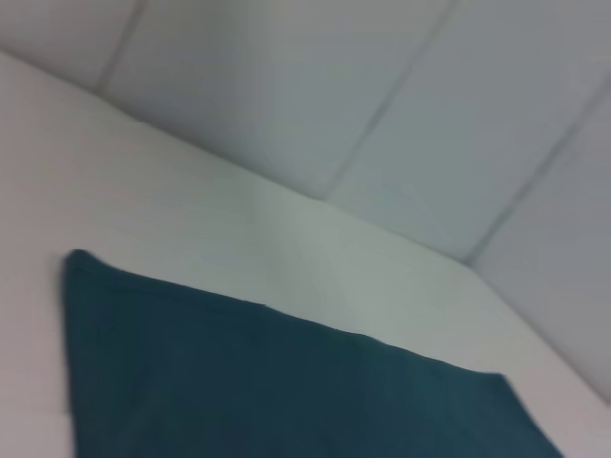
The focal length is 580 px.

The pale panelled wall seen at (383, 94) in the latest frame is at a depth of 93.1 centimetres.
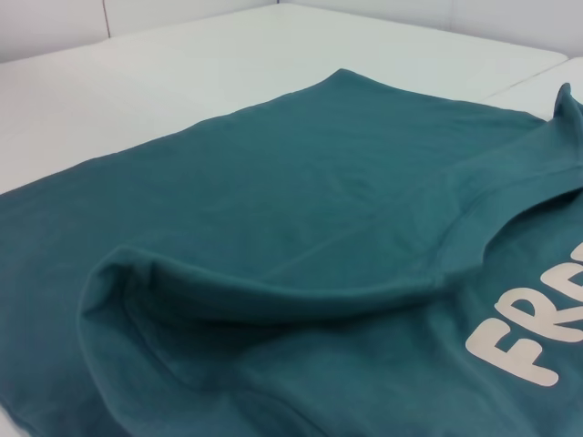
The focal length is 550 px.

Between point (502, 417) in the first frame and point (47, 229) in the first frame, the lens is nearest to point (47, 229) in the first frame.
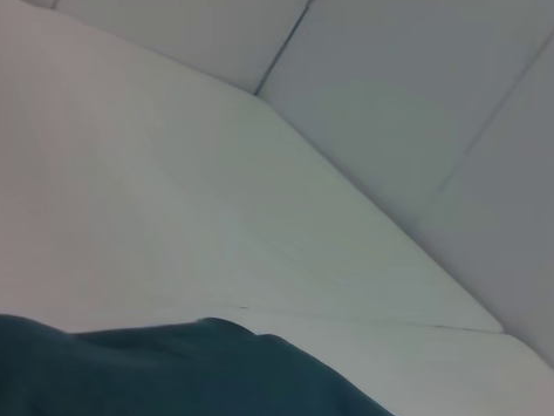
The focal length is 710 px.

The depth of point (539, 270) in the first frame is 106.3 centimetres.
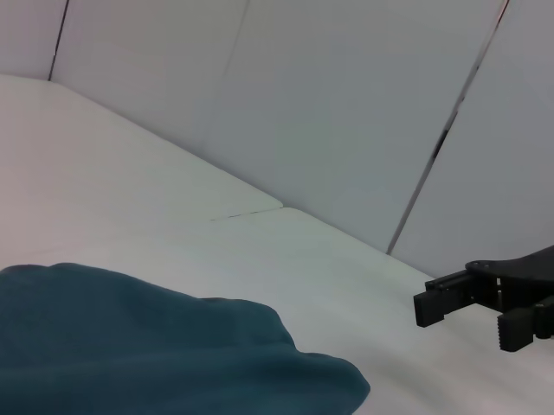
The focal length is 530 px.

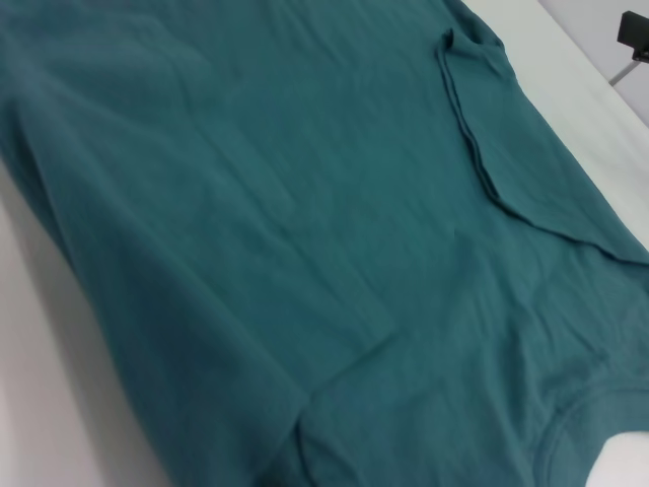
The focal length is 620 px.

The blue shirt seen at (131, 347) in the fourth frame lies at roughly 36.9 centimetres from the camera.
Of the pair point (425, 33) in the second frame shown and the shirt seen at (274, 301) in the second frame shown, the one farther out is point (425, 33) in the second frame shown.
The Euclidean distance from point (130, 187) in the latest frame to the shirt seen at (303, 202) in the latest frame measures 9.0 centimetres.
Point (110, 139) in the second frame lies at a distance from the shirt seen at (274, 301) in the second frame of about 33.1 centimetres.
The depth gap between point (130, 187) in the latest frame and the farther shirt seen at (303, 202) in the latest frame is 6.6 centimetres.
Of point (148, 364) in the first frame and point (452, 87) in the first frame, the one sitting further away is point (452, 87) in the first frame.
